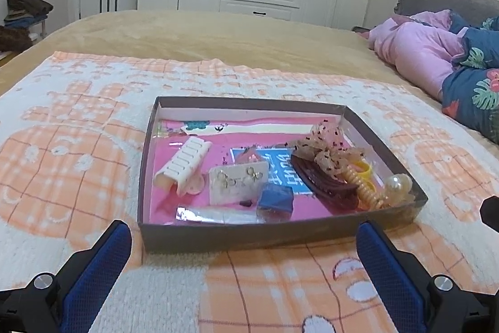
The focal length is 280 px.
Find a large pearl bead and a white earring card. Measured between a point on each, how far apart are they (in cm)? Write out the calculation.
Large pearl bead: pixel (399, 184), depth ≈ 27.5 cm
White earring card: pixel (238, 182), depth ≈ 27.1 cm
Difference across the image ≈ 18.1 cm
Depth difference = 27.5 - 27.1 = 0.4 cm
Total distance = √(difference across the image² + depth difference²) = √(18.1² + 0.4²) = 18.1 cm
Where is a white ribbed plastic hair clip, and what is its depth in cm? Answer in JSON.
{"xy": [185, 164], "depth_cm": 26.1}
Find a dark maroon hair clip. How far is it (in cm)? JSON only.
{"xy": [322, 183], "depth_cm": 30.3}
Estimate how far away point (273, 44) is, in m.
0.932
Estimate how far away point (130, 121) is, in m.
0.380
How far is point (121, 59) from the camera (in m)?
0.604
